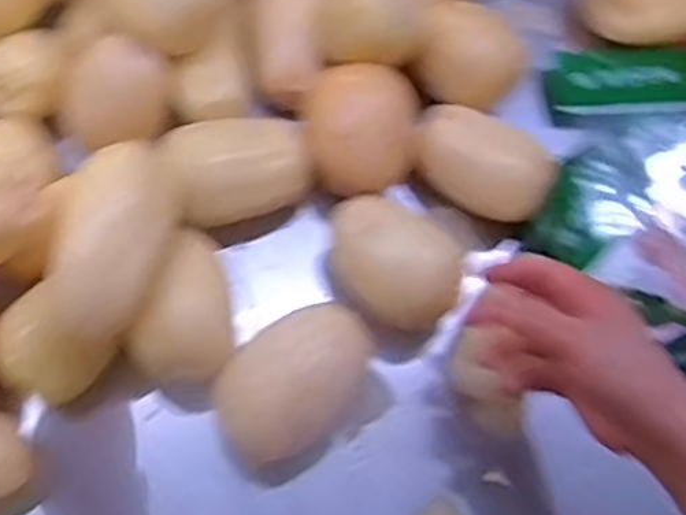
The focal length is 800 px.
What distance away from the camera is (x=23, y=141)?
61.7 centimetres

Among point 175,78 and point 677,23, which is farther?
point 677,23

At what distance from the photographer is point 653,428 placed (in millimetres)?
476

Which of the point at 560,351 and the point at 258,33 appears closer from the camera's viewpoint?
the point at 560,351

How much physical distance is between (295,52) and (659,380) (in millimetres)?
369

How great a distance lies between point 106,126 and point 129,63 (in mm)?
52

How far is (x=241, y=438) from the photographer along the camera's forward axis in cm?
56.3

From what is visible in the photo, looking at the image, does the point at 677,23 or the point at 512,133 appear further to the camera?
the point at 677,23

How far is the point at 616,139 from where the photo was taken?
2.293ft

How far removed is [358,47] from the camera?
0.639m

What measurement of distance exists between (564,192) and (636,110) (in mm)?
109

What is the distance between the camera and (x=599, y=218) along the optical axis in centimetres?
67.0

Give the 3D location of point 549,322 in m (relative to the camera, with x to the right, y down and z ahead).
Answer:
(0.122, 0.037, 0.497)

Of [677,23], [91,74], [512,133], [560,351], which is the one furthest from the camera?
[677,23]

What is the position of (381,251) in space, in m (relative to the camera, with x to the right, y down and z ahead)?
(0.026, -0.006, 0.584)

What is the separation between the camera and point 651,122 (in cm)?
70.6

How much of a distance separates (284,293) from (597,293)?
116.5cm

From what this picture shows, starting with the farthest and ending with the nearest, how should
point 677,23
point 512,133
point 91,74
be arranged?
point 677,23
point 512,133
point 91,74

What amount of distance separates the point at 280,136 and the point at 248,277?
102.6 centimetres

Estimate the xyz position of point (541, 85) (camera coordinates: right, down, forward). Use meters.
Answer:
(0.176, -0.155, 0.720)

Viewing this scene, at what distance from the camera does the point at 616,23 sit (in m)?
0.737

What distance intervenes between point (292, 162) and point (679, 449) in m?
0.318

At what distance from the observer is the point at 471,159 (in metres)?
0.640
